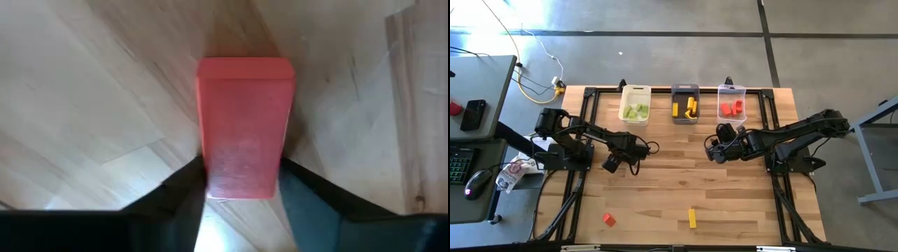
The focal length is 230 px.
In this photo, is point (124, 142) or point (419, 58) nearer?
point (419, 58)

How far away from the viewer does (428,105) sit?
8.4 centimetres

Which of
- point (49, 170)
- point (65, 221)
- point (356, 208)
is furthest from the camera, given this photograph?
point (49, 170)

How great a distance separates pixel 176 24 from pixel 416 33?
0.242 feet

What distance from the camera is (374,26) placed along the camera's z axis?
0.068 meters

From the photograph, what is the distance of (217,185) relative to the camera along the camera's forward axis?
0.096 metres

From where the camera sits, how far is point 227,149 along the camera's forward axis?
3.25 inches

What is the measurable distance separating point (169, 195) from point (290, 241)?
0.386 feet

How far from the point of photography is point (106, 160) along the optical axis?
0.360 feet

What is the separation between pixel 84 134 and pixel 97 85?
0.029 metres

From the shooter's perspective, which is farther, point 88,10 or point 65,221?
point 88,10

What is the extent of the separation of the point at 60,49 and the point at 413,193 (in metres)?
0.169

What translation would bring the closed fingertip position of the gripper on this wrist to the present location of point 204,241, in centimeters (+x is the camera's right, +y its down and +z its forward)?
(-2.5, 6.0, 4.7)

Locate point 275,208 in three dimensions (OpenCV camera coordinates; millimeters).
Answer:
(28, 45, 128)

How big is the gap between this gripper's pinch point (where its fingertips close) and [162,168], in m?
0.041

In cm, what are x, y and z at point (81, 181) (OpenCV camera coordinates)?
(-7.7, 2.8, 12.0)

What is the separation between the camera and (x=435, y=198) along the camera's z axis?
117 mm

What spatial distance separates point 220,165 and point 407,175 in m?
0.092

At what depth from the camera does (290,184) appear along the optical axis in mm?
91

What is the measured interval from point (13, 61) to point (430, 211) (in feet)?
0.676

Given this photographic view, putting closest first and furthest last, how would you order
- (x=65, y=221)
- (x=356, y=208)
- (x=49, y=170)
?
(x=65, y=221) < (x=356, y=208) < (x=49, y=170)

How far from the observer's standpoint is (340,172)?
0.108 metres

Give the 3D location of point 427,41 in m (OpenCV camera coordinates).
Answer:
(0.063, -0.027, 0.070)

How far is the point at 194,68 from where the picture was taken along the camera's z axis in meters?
0.079

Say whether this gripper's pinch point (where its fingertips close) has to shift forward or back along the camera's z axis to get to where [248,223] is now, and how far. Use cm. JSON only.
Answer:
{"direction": "forward", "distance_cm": 2.9}

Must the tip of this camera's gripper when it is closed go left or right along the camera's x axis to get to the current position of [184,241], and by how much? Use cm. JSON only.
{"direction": "left", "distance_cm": 2.2}

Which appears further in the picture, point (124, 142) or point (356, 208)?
point (124, 142)
